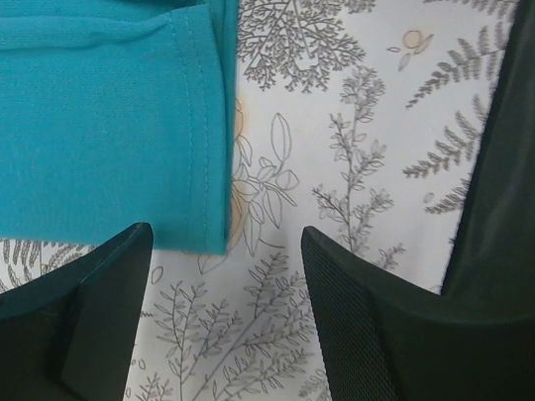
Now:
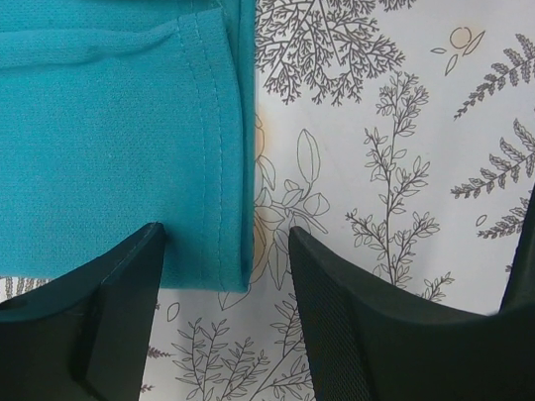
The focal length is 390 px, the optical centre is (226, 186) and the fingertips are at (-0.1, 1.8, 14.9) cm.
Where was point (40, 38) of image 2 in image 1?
[47, 23]
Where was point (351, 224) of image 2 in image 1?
[317, 198]
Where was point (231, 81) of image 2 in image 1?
[215, 69]
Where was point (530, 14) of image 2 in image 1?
[469, 22]
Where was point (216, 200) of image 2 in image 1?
[199, 173]
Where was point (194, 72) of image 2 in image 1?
[183, 59]
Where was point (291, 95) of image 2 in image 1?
[267, 83]
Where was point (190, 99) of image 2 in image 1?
[179, 83]
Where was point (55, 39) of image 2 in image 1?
[61, 24]
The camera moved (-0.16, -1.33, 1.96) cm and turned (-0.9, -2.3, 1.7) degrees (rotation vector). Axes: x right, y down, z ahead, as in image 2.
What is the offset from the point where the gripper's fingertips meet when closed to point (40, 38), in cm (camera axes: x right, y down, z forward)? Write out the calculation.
Same point in image 1: (47, 23)
Lens distortion: small
With the camera's turn undone = (47, 23) rotated by (0.9, 2.3, -1.7) degrees = (60, 24)
Shift in x = 60 - 40 = 20 px
Pixels from centre = 60 - 226 = -166 px
Depth = (focal length * move right - pixels from centre * move ahead) / shift = (390 * (-0.16) - (-166) * 1.96) / 20 = (-62.4 - (-325.36)) / 20 = 262.96 / 20 = 13.1 cm
Right of the camera = (x - centre x) * depth / focal length = (40 - 226) * 13.1 / 390 = -6.2 cm
Down from the camera = (y - centre y) * depth / focal length = (38 - 186) * 13.1 / 390 = -5.0 cm
From the fingertips = (right, down, depth) - fingertips = (-6.2, -5.0, 13.1) - (-0.1, 1.8, 14.9) = (-6.1, -6.8, -1.8) cm
Between the fingers? no
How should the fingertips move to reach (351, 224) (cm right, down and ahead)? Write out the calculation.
Same point in image 1: (317, 198)
Lens distortion: small
With the camera's turn undone = (317, 198) rotated by (0.9, 2.3, -1.7) degrees = (334, 189)
Shift in y = 189 - 224 = -35 px
Pixels from centre = 189 - 186 = 3 px
Depth = (focal length * move down - pixels from centre * move ahead) / shift = (390 * (-1.33) - 3 * 1.96) / (-35) = (-518.7 - 5.88) / (-35) = -524.58 / (-35) = 15.0 cm
Right of the camera = (x - centre x) * depth / focal length = (351 - 226) * 15.0 / 390 = 4.8 cm
Down from the camera = (y - centre y) * depth / focal length = (224 - 186) * 15.0 / 390 = 1.5 cm
From the fingertips = (right, down, depth) - fingertips = (4.8, 1.5, 15.0) - (-0.1, 1.8, 14.9) = (4.9, -0.3, 0.1) cm
Between the fingers? maybe
